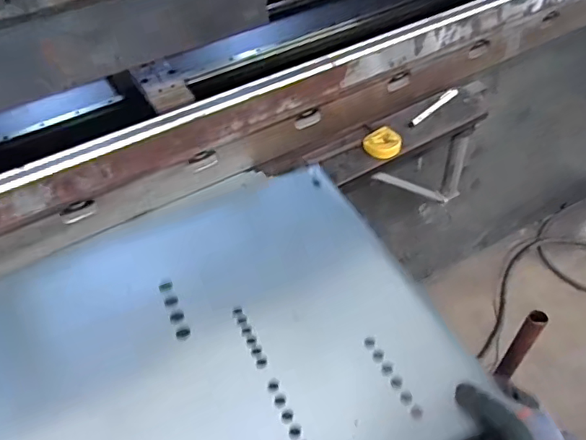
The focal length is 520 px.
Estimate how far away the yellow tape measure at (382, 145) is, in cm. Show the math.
Endpoints: (361, 143), (402, 143)
Real span ≈ 7.5 cm
Span in pixels = 402 - 361 = 41 px
Depth = focal length · real span / span in pixels = 520 · 7.5 / 41 = 95.1 cm
